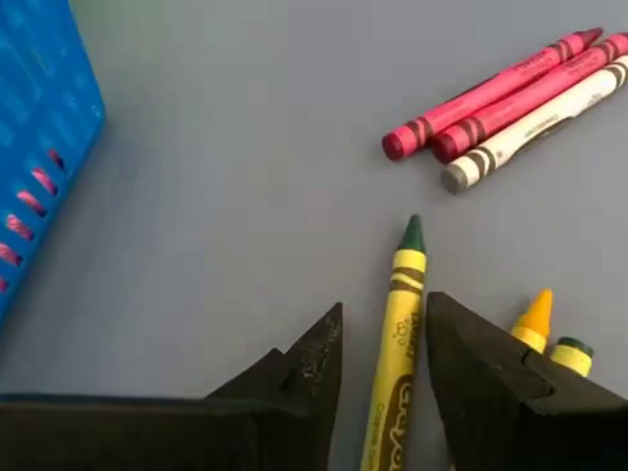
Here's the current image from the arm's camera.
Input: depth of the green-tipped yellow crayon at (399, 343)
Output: Roughly 4 inches.
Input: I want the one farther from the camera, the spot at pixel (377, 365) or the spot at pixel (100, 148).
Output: The spot at pixel (100, 148) is farther.
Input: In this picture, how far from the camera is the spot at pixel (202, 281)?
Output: The depth is 5 inches.
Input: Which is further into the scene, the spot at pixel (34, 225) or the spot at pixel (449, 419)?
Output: Farther: the spot at pixel (34, 225)
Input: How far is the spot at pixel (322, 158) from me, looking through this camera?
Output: The camera is 5 inches from the spot at pixel (322, 158).
